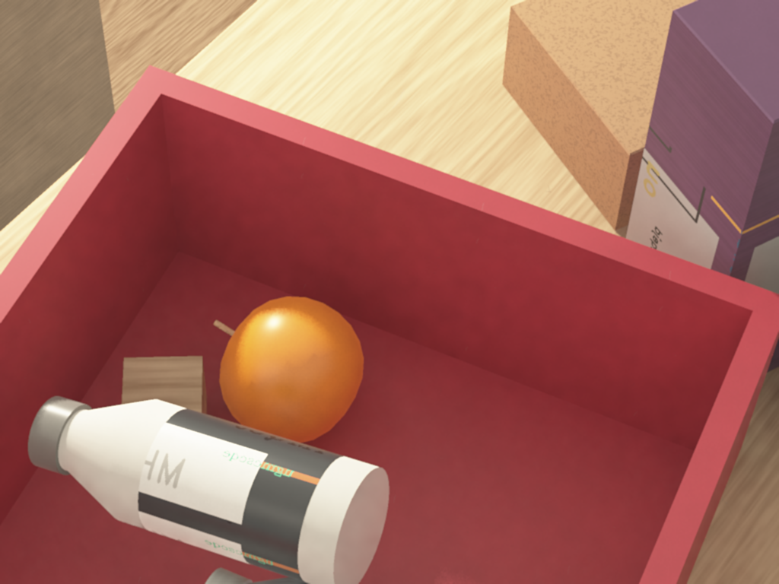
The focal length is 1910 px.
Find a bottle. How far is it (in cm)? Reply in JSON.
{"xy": [220, 485], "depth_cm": 73.3}
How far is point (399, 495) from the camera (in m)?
0.86
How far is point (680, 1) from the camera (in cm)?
96.8
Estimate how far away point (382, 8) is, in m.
1.04
